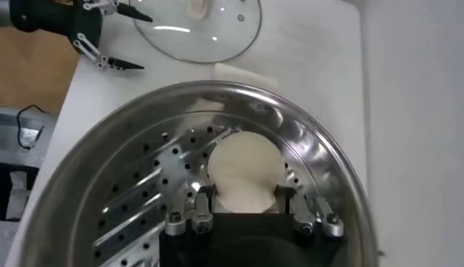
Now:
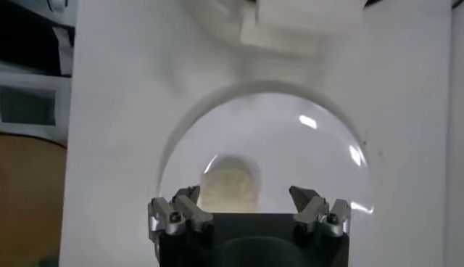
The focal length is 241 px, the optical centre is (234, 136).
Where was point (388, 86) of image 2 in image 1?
out of view
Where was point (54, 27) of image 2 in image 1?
[11, 172]
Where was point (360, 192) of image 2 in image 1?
out of view
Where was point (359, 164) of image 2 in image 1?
out of view
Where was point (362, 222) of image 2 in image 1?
out of view
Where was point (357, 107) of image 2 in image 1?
out of view
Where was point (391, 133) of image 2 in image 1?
out of view
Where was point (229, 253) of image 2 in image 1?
on the gripper
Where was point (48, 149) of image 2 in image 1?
out of view
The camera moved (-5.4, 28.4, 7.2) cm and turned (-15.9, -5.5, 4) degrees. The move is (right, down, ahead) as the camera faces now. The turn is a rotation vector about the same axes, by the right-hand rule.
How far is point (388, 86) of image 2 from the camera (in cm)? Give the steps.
In image 1: out of view, so can't triangulate
Depth ≈ 38.2 cm
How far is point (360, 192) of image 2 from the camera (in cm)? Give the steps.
In image 1: out of view, so can't triangulate
Depth ≈ 37.5 cm
